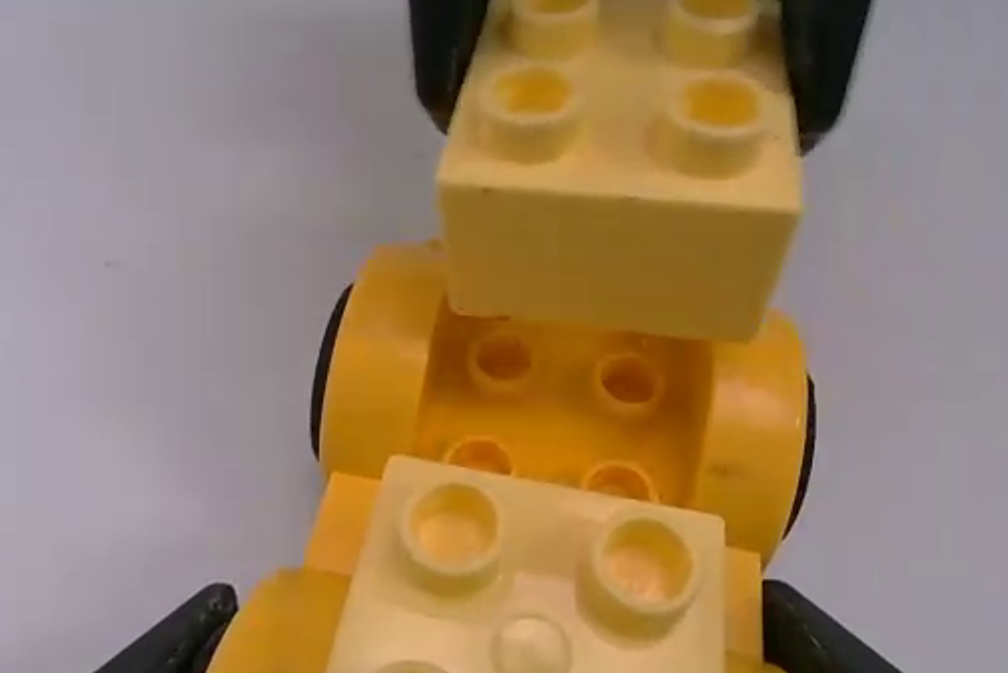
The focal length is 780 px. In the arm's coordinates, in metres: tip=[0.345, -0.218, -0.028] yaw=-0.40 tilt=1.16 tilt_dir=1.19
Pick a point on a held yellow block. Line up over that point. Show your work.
Held yellow block: pixel (613, 252)
Where the gripper would land: (484, 630)
Offset right in the picture ~ 0.015 m
Offset up in the picture ~ 0.019 m
Picture right, in the arm's axes = (cos(yaw), sin(yaw)) = (cos(-0.40), sin(-0.40)) = (0.921, -0.389)
Picture up, in the arm's axes = (-sin(yaw), cos(yaw)) = (0.389, 0.921)
Move = offset right * picture right + offset up * picture up = 0.015 * (0.921, -0.389) + 0.019 * (0.389, 0.921) = (0.021, 0.012) m
Target = tip + move = (0.345, -0.218) + (0.021, 0.012) = (0.366, -0.206) m
Distance to move = sqrt(0.021**2 + 0.012**2) = 0.024 m
Lined up to begin with (within 0.02 m)? 0.024 >= 0.02, so no
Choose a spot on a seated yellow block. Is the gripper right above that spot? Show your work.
Seated yellow block: pixel (527, 646)
Where the gripper would land: (484, 630)
Offset right in the picture ~ 0.005 m
Offset up in the picture ~ -0.012 m
Picture right, in the arm's axes = (cos(yaw), sin(yaw)) = (cos(-0.40), sin(-0.40)) = (0.921, -0.389)
Picture up, in the arm's axes = (-sin(yaw), cos(yaw)) = (0.389, 0.921)
Move = offset right * picture right + offset up * picture up = 0.005 * (0.921, -0.389) + (-0.012) * (0.389, 0.921) = (0.000, -0.013) m
Target = tip + move = (0.345, -0.218) + (0.000, -0.013) = (0.345, -0.231) m
Distance to move = sqrt(0.000**2 + (-0.013)**2) = 0.013 m
Lined up (within 0.02 m)? 0.013 < 0.02, so yes
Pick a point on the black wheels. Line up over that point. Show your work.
Black wheels: pixel (807, 468)
Where the gripper would land: (484, 630)
Offset right in the picture ~ 0.041 m
Offset up in the picture ~ 0.016 m
Picture right, in the arm's axes = (cos(yaw), sin(yaw)) = (cos(-0.40), sin(-0.40)) = (0.921, -0.389)
Picture up, in the arm's axes = (-sin(yaw), cos(yaw)) = (0.389, 0.921)
Move = offset right * picture right + offset up * picture up = 0.041 * (0.921, -0.389) + 0.016 * (0.389, 0.921) = (0.044, -0.001) m
Target = tip + move = (0.345, -0.218) + (0.044, -0.001) = (0.389, -0.219) m
Distance to move = sqrt(0.044**2 + (-0.001)**2) = 0.044 m
Lined up to begin with (within 0.02 m)? 0.044 >= 0.02, so no
